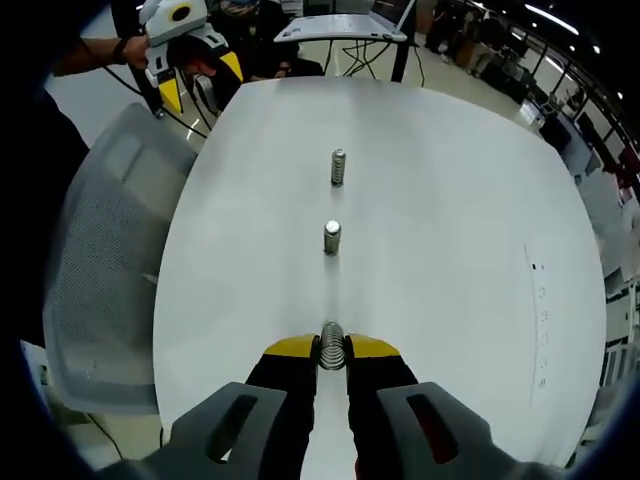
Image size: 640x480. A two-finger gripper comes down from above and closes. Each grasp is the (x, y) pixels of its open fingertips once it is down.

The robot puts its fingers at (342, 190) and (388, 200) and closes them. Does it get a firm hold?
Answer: No

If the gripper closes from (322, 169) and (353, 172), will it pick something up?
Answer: Yes

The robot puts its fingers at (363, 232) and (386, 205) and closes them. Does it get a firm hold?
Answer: No

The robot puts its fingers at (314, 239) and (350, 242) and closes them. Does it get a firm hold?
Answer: Yes

